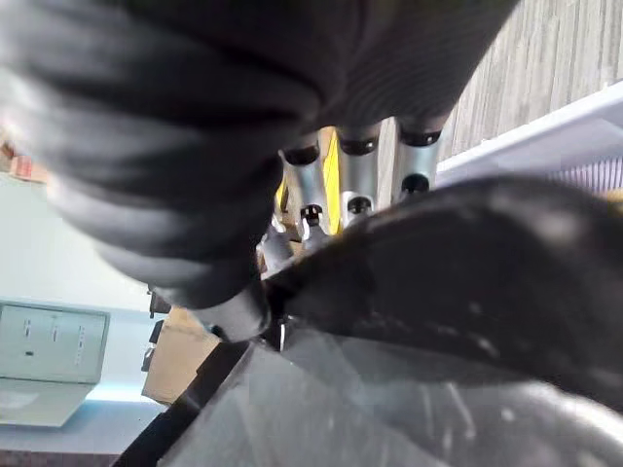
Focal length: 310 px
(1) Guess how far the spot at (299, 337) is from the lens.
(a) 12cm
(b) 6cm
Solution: a
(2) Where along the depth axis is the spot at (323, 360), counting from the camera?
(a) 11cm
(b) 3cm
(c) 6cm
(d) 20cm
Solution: a
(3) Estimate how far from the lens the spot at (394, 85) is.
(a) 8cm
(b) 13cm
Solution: a
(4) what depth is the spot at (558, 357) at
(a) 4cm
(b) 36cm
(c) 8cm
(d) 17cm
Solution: c
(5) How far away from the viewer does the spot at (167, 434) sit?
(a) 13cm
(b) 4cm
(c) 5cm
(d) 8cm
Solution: a
